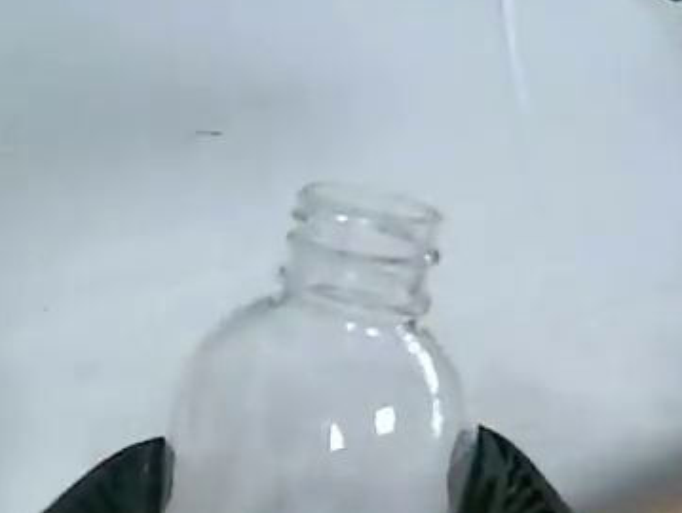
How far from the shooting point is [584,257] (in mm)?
351

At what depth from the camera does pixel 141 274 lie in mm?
309

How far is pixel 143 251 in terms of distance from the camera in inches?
12.52

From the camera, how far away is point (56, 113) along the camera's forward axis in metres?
0.380

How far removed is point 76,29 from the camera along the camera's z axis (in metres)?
0.438

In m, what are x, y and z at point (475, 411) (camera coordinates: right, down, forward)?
(0.045, 0.051, 0.280)

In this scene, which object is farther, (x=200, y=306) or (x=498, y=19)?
(x=498, y=19)

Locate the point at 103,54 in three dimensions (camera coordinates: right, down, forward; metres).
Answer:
(-0.115, -0.098, 0.423)

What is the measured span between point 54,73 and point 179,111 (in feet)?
0.211

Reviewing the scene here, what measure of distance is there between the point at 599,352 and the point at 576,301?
0.027 metres

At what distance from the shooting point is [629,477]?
0.879 ft

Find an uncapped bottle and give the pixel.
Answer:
[323, 327]

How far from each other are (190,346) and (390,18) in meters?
0.276

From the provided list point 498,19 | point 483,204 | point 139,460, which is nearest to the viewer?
point 139,460

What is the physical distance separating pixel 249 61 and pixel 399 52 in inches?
3.24

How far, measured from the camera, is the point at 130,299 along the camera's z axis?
29.8cm

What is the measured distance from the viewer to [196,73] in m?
0.421

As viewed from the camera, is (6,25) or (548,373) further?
(6,25)
